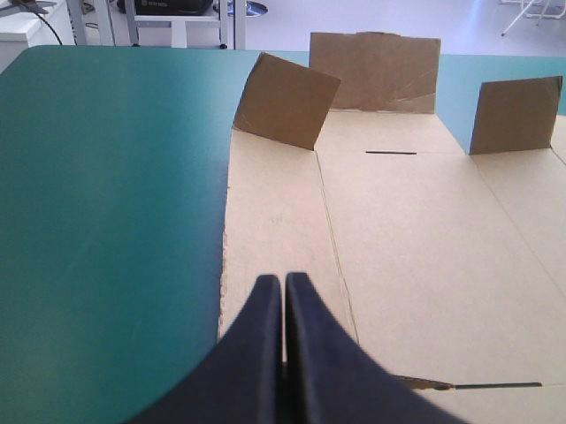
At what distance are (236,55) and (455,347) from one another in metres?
0.555

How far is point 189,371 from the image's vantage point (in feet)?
0.920

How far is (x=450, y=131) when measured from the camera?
1.814 feet

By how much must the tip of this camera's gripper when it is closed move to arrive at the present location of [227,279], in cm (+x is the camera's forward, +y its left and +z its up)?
(21.2, 4.1, -3.6)

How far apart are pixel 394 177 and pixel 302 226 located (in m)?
0.135

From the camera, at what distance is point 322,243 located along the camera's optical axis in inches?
14.82

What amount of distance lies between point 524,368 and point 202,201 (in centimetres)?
28.8

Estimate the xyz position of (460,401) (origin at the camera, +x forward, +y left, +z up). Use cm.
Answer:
(27.4, -11.2, -13.1)

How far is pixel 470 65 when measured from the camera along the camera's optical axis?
0.731 metres

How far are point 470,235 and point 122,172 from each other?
340 millimetres

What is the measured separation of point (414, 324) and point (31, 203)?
1.118 ft

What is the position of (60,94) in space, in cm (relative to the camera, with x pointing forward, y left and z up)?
(56.5, 28.0, 12.2)

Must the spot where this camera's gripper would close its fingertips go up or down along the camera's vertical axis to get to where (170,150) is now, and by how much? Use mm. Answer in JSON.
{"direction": "up", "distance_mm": 75}

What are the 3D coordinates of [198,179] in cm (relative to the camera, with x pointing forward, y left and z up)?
(44.2, 8.2, 1.1)

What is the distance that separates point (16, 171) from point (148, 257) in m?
0.185

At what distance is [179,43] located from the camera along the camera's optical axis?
1898 mm

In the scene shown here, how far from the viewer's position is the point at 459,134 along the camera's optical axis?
54.5 cm

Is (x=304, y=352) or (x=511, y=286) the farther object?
(x=511, y=286)

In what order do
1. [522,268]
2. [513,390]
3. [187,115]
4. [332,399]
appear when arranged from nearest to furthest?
[332,399], [513,390], [522,268], [187,115]

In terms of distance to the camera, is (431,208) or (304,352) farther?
(431,208)

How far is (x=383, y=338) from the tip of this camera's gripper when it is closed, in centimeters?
21.4

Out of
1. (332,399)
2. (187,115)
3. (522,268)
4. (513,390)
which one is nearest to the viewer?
(332,399)

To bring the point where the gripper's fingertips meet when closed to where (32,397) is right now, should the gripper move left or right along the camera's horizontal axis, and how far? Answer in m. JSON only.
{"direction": "left", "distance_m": 0.148}

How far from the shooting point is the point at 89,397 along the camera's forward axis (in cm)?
26.4

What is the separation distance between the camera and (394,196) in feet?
1.435

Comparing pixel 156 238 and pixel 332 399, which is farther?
pixel 156 238

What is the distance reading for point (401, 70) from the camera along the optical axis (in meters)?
0.569
